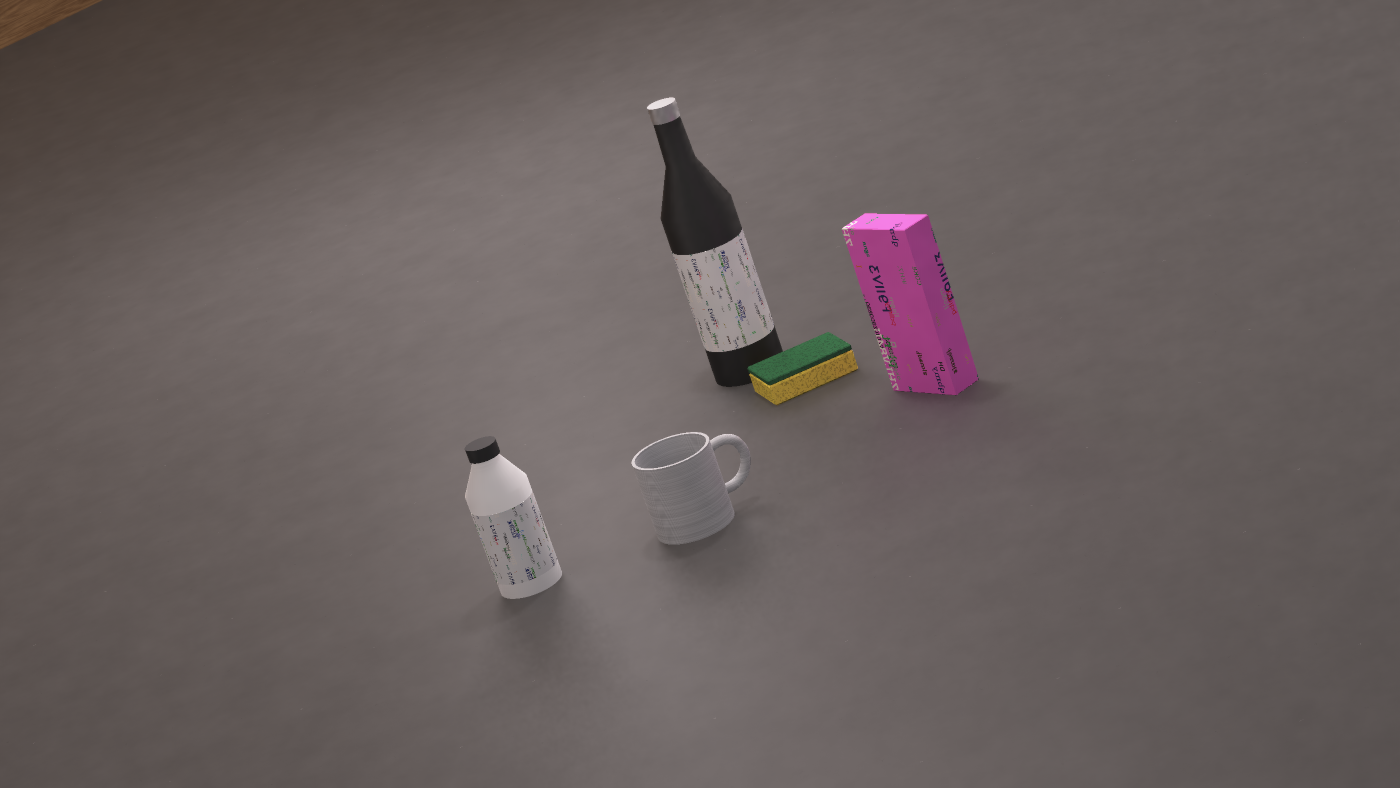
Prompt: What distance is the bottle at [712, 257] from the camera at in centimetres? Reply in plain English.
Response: I'd say 339 cm.

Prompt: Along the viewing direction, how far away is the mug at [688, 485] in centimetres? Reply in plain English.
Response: Looks like 308 cm.

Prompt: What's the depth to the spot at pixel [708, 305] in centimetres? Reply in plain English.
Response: I'd estimate 341 cm.

